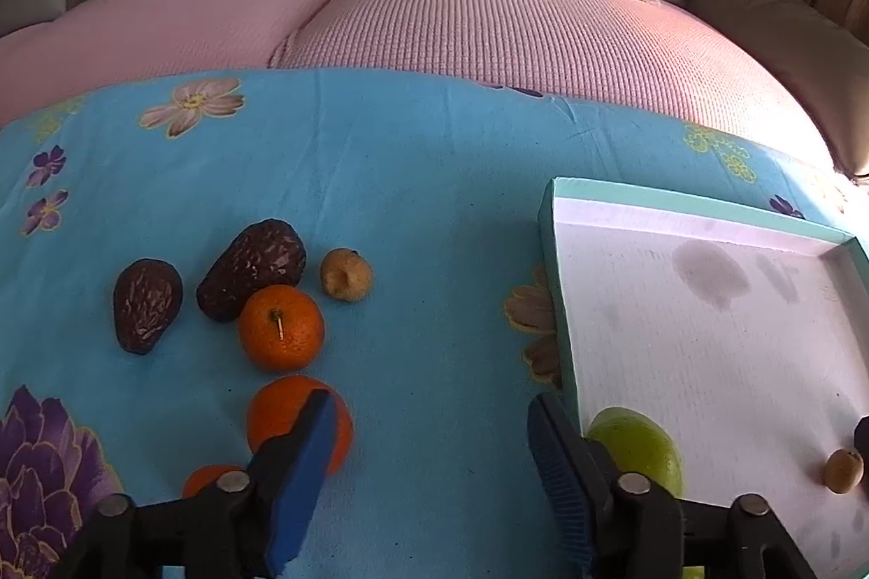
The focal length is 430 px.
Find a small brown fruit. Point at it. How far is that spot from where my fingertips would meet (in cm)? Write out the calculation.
Where the fingertips would meet: at (428, 398), depth ≈ 13.1 cm
Small brown fruit: at (345, 274), depth ≈ 18.4 cm
Forward = object depth - fingertip depth = 18.4 - 13.1 = 5.3 cm
Right of the fingertips ≈ -3.6 cm
Down from the fingertips ≈ -4.0 cm
Total distance = √(forward² + right² + down²) = √(5.3² + (-3.6)² + (-4.0)²) = 7.6 cm
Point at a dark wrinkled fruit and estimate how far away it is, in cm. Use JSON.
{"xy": [268, 252], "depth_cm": 17.6}
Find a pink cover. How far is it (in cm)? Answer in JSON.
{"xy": [217, 18], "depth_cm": 40.5}
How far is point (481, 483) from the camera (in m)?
0.151
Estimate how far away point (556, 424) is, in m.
0.096
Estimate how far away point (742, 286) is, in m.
0.215
